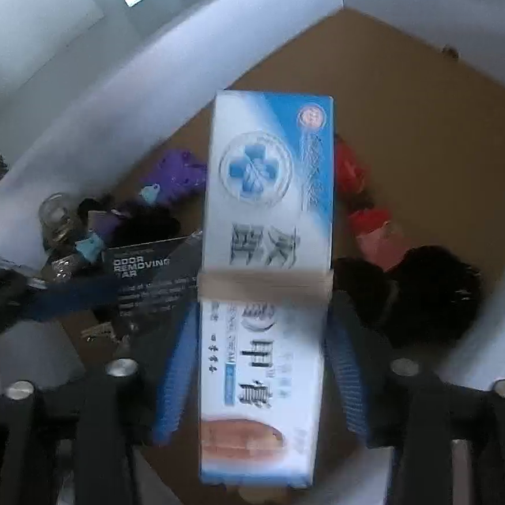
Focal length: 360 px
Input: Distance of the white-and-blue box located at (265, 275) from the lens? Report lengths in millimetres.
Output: About 108mm
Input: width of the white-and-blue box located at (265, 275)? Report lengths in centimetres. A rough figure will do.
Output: About 4cm
